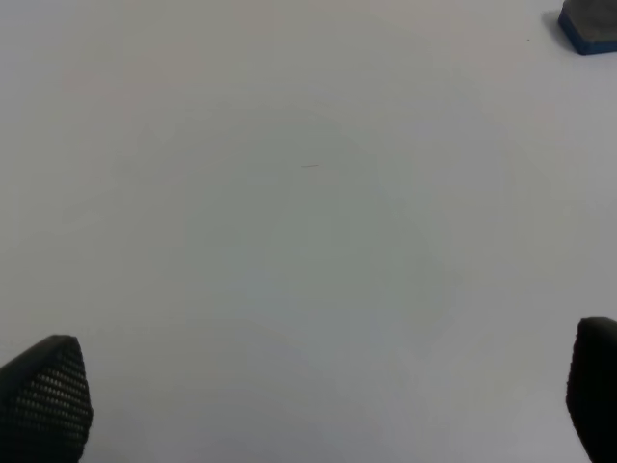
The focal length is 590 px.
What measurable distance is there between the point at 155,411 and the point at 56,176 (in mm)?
204

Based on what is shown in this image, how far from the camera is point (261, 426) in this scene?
0.348 metres

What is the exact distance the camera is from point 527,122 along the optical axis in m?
0.487

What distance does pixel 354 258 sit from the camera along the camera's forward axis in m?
0.413

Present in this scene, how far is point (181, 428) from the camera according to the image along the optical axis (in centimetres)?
34.7

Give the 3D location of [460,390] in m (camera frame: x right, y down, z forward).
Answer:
(0.091, 0.096, 0.362)

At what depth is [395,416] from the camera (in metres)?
0.353

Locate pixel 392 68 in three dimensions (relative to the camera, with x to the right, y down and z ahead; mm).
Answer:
(72, -144, 521)

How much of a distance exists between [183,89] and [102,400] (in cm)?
26.7

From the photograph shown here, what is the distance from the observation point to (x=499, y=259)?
414 millimetres

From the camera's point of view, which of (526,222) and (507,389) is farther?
(526,222)

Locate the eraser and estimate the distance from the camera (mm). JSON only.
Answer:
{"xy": [589, 27], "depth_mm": 523}

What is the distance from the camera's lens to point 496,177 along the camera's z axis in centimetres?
45.4

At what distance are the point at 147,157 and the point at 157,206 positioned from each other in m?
0.049

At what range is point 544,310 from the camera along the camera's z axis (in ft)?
1.290

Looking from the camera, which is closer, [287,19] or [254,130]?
[254,130]

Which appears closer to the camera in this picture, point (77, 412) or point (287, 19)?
point (77, 412)

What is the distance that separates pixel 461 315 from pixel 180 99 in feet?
0.941
